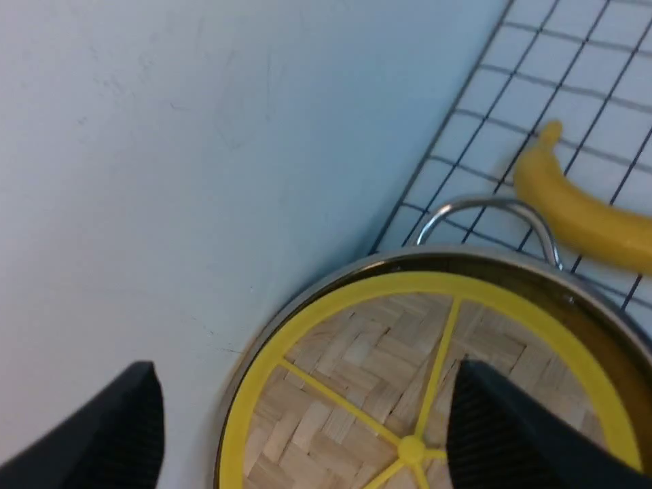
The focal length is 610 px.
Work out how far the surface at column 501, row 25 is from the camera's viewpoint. It's about 21.8 in away.
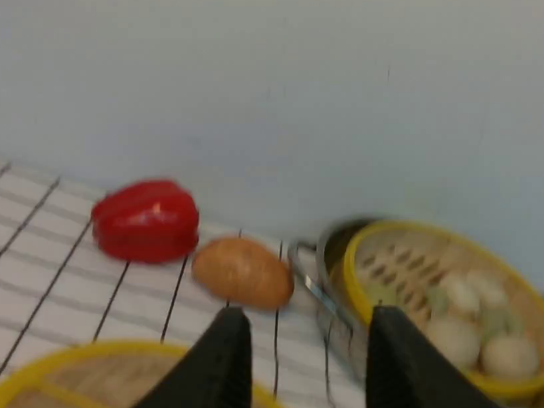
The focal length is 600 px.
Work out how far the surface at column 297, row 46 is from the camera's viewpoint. It's about 20.6 in away.
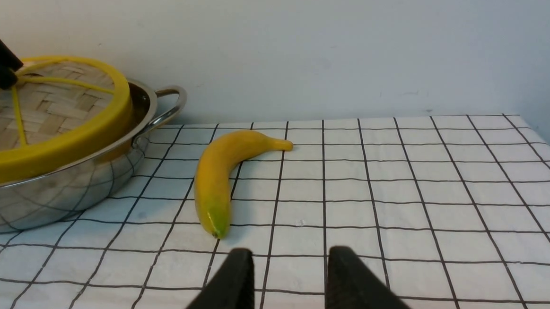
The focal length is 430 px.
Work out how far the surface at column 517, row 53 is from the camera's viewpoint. It's about 20.3 in away.
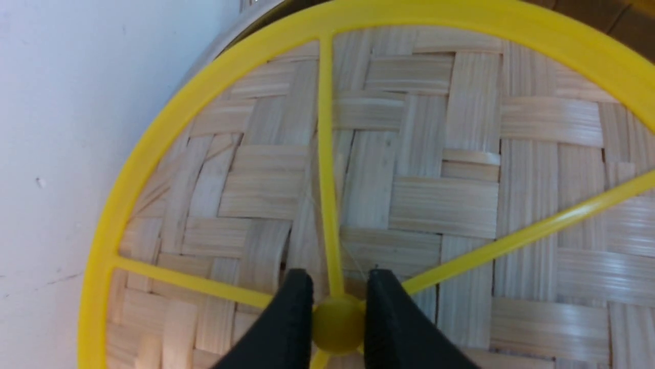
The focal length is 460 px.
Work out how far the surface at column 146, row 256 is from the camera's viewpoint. It's about 6.2 in away.
